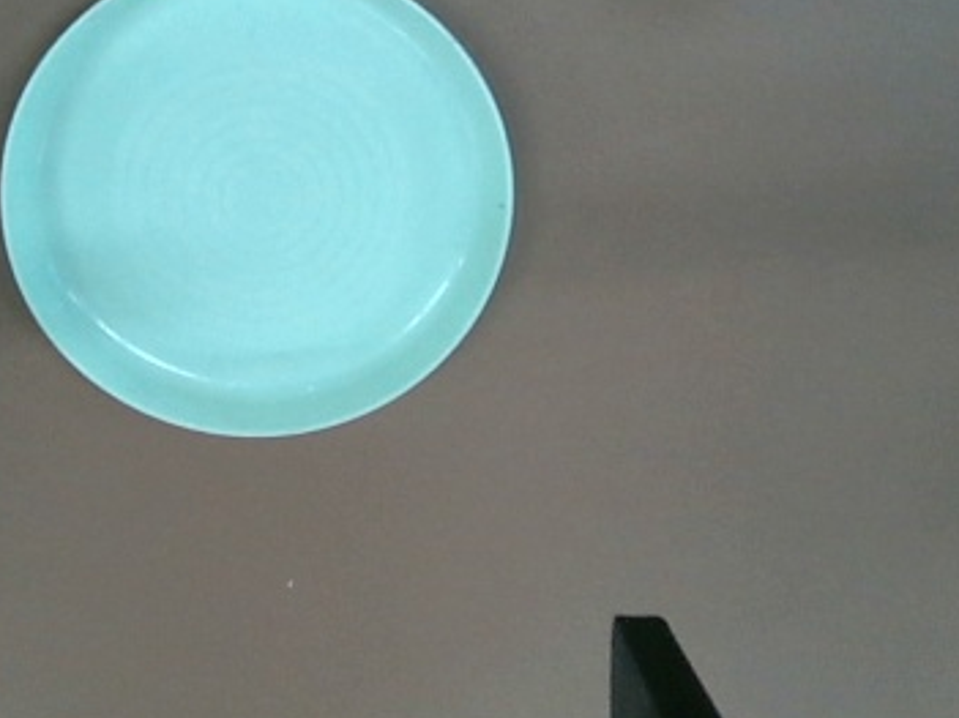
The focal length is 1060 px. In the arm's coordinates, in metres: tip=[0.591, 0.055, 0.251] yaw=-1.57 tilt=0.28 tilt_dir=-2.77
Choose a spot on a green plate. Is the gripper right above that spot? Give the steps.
Green plate: pixel (258, 187)
Spot straight below the gripper: (272, 183)
Gap right in the picture ~ -0.006 m
Gap up in the picture ~ 0.000 m
Picture right, in the arm's axes = (cos(yaw), sin(yaw)) = (cos(-1.57), sin(-1.57)) = (0.001, -1.000)
Picture up, in the arm's axes = (-sin(yaw), cos(yaw)) = (1.000, 0.001)
Move = gap right * picture right + gap up * picture up = -0.006 * (0.001, -1.000) + 0.000 * (1.000, 0.001) = (0.000, 0.006) m
New position = tip + move = (0.591, 0.055) + (0.000, 0.006) = (0.591, 0.061) m
Distance to move = sqrt(0.000**2 + 0.006**2) = 0.006 m
Lined up (within 0.02 m)? 0.006 < 0.02, so yes
